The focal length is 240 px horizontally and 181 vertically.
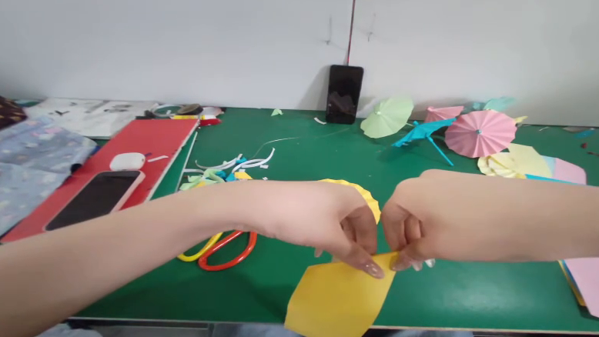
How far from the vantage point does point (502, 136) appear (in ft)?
1.475

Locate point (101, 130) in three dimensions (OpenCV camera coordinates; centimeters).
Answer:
(-43.9, -10.9, 63.1)

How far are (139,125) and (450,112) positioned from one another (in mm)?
703

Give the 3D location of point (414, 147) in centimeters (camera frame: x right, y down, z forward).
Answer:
(26.6, -6.5, 53.9)

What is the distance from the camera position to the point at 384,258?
0.531ft

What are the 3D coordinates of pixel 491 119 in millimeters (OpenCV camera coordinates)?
(393, -135, 464)

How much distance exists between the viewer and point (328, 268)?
0.164 m

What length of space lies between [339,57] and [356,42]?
0.048m

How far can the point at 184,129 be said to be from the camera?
604mm

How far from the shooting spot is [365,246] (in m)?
0.164

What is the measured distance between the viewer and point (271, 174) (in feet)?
1.570

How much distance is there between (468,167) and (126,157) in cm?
65.2

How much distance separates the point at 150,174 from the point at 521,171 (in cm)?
70.3

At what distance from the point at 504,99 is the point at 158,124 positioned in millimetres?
774

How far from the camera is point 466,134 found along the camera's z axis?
479mm

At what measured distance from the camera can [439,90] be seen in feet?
1.933

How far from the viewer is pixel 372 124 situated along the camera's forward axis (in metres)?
0.552
